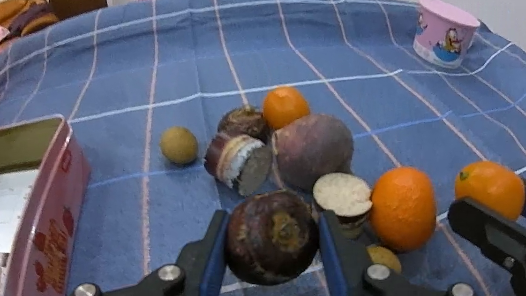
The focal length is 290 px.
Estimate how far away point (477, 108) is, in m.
0.282
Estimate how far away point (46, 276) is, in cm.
10.1
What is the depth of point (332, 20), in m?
0.395
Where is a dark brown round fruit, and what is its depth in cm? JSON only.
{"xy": [273, 232], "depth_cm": 10.3}
